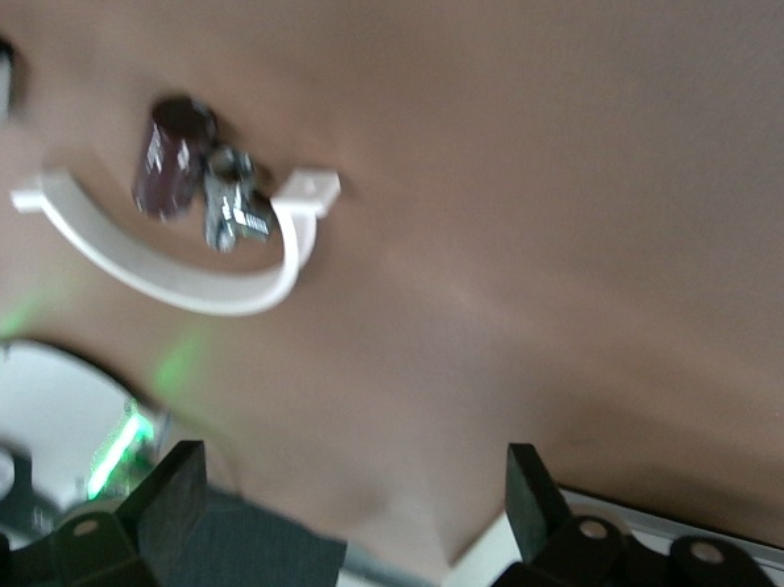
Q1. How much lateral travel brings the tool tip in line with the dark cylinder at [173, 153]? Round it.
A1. left by 0.09m

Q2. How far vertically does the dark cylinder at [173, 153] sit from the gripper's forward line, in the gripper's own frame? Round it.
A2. up by 0.11m

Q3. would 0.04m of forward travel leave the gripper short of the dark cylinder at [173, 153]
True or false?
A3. true

